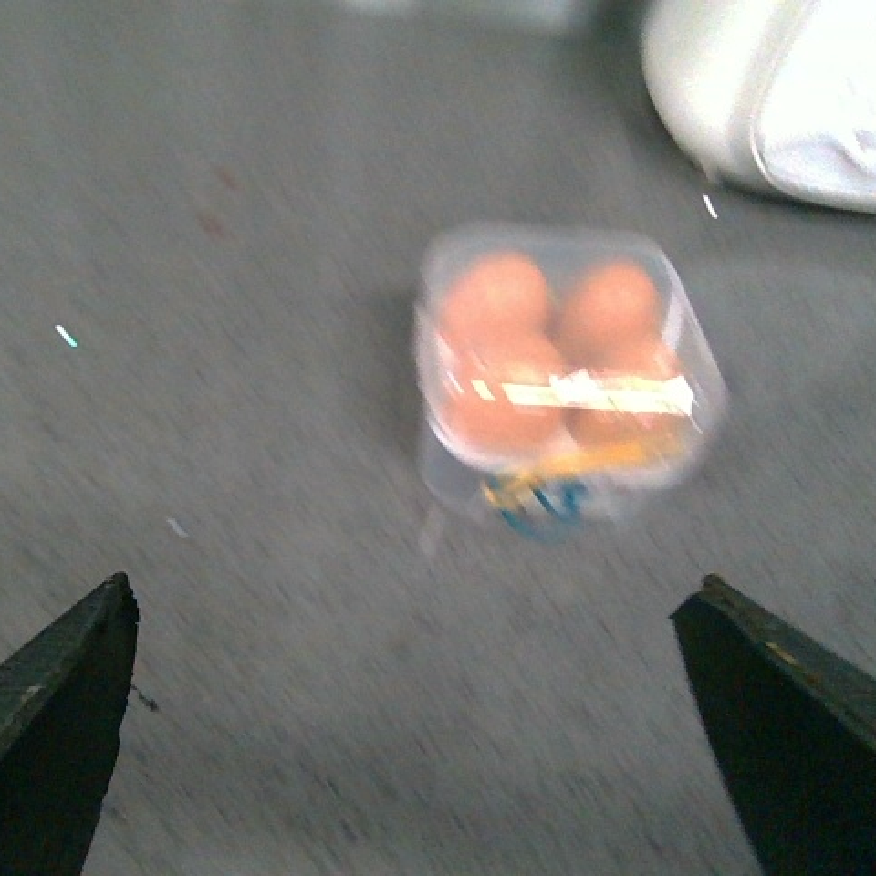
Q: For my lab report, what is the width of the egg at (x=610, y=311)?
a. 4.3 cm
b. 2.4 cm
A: a.
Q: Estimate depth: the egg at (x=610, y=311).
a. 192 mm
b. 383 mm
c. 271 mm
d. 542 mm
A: c.
